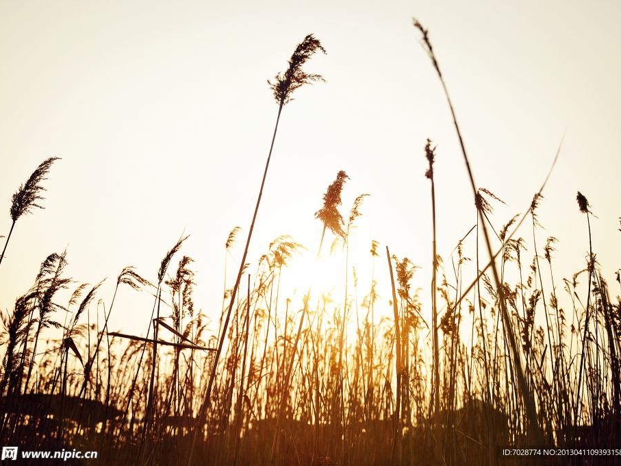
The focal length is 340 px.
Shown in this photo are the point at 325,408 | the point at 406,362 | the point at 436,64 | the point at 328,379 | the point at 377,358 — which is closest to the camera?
the point at 436,64

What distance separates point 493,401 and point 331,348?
2010 mm

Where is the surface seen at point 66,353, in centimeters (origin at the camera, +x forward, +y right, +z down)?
(256, -186, 93)

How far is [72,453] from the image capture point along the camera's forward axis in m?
2.64

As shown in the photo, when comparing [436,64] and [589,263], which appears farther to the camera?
[589,263]

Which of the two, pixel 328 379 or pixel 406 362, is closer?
pixel 406 362

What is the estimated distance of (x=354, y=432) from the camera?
8.61 feet

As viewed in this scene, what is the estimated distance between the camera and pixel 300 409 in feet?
10.1

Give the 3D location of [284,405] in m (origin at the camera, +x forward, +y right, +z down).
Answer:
(2.23, -0.17, 1.13)

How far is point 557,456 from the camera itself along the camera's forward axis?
257 centimetres

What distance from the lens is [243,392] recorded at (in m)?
2.48

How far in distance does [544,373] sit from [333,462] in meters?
1.94

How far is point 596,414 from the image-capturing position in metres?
2.89

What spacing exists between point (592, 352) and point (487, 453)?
6.20ft

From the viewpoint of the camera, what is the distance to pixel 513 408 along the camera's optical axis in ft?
8.92

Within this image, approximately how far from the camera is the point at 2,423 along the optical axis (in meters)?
2.54

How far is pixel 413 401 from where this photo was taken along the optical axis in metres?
2.91

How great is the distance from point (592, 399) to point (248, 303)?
3.17 meters

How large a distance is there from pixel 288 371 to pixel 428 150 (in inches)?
66.1

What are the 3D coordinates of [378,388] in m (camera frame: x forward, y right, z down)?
(3.44, 0.68, 1.57)

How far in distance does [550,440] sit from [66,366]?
377 centimetres

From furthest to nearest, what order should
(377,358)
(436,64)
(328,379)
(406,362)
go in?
(377,358), (328,379), (406,362), (436,64)

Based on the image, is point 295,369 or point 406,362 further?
point 295,369
